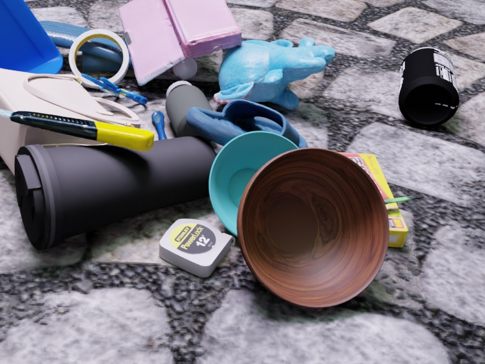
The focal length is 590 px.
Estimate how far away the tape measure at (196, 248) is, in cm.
60.5
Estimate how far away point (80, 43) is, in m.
0.92
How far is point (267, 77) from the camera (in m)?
0.82
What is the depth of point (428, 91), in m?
0.85
